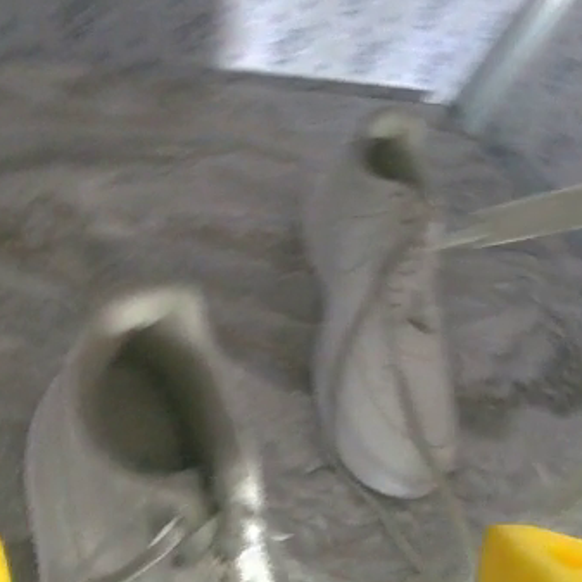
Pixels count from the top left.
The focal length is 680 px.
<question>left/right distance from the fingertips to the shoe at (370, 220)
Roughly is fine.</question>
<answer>Approximately 0.09 meters right.</answer>
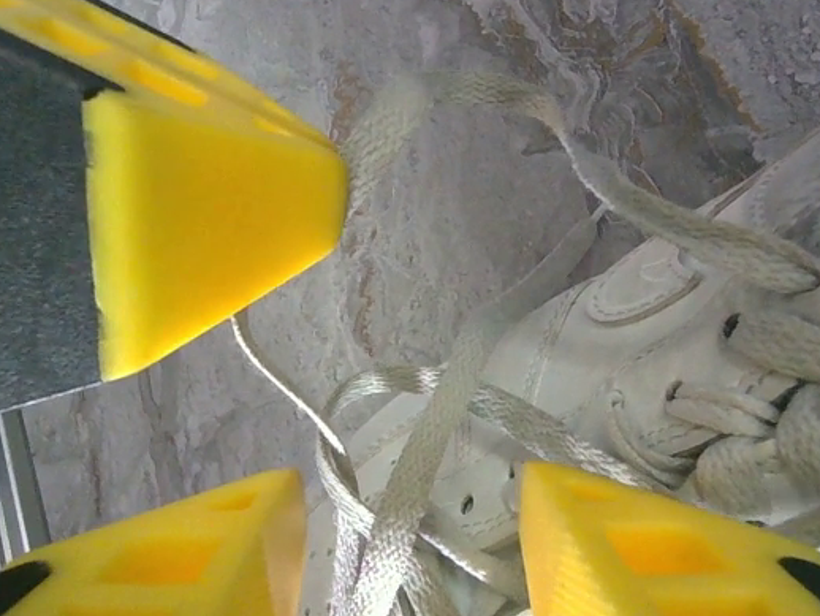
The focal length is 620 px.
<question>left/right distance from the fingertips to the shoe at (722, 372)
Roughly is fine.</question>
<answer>Approximately 0.04 meters right.</answer>
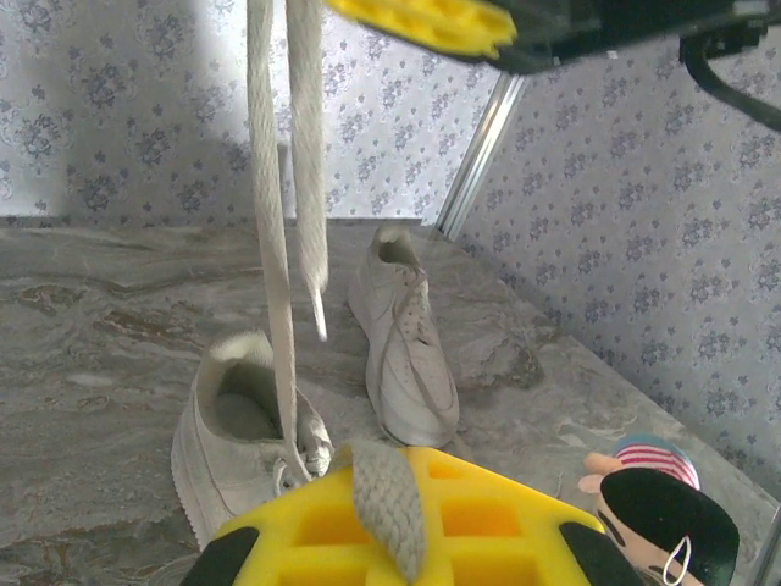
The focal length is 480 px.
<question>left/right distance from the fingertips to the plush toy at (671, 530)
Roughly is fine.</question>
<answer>Approximately 0.22 meters right.</answer>
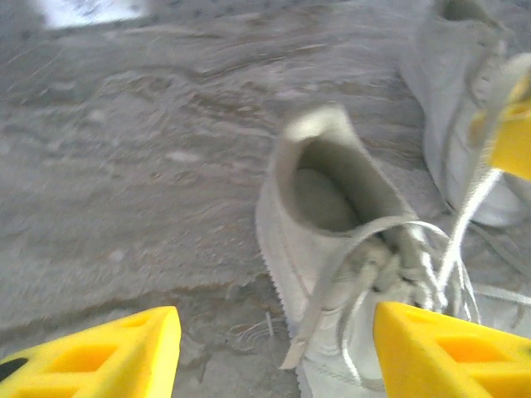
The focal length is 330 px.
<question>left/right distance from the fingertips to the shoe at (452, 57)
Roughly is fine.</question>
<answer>Approximately 0.18 meters right.</answer>
